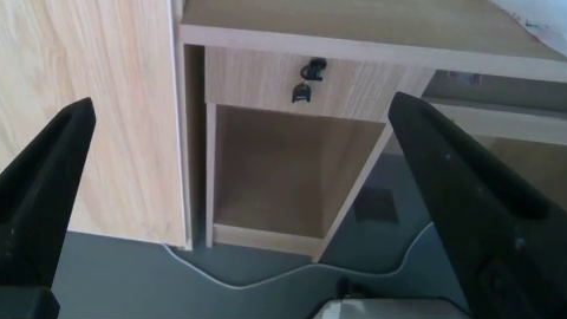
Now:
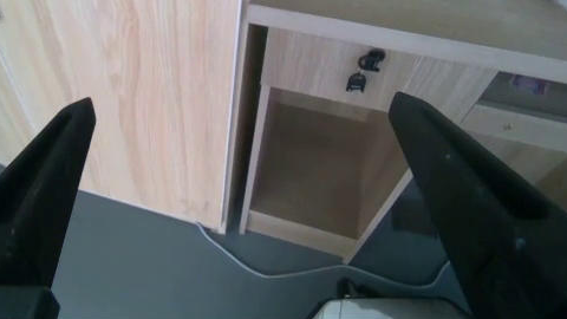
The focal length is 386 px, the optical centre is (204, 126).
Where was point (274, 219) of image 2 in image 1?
[239, 229]
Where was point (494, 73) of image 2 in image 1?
[432, 72]
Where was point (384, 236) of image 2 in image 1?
[348, 229]
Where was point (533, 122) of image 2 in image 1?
[474, 113]
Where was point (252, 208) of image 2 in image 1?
[216, 222]
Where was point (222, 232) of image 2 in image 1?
[189, 248]
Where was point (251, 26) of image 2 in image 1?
[186, 46]
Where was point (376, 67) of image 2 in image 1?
[319, 76]
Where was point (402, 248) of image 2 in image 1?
[366, 238]
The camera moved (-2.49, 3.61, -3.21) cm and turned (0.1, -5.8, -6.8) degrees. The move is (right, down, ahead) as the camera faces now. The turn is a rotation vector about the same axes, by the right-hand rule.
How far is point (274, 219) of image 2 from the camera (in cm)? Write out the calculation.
In image 1: (239, 229)
Lens distortion: small
Without the rotation = (239, 229) rotated by (-0.1, 5.8, 6.8) degrees = (266, 237)
Shift in y = 237 − 219 = 18 px
Pixels from centre = 237 − 126 = 111 px
Depth = (focal length × move down − pixels from centre × move ahead) ÷ shift = (386 × 3.61 − 111 × (-3.21)) ÷ 18 = (1393.46 − (-356.31)) ÷ 18 = 1749.77 ÷ 18 = 97.2 cm
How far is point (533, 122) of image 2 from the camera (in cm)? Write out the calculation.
In image 1: (474, 113)
Lens distortion: small
Without the rotation = (474, 113) rotated by (-0.1, 5.8, 6.8) degrees = (536, 150)
Shift in y = 150 − 122 = 28 px
Pixels from centre = 150 − 126 = 24 px
Depth = (focal length × move down − pixels from centre × move ahead) ÷ shift = (386 × 3.61 − 24 × (-3.21)) ÷ 28 = (1393.46 − (-77.04)) ÷ 28 = 1470.5 ÷ 28 = 52.5 cm
